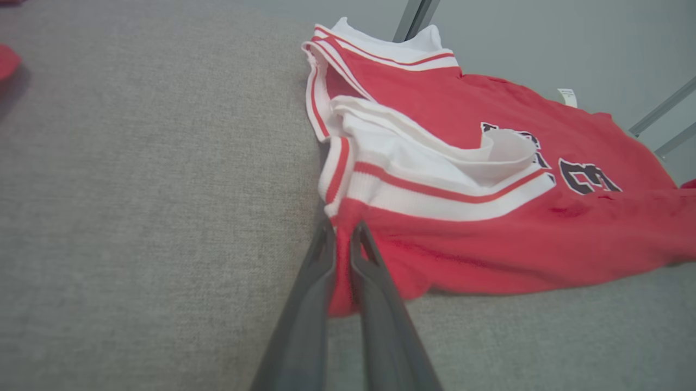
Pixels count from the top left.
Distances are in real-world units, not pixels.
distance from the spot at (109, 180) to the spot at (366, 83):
0.168 m.
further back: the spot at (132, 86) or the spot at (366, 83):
The spot at (366, 83).
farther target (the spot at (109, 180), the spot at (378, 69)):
The spot at (378, 69).
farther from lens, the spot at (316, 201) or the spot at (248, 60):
The spot at (248, 60).
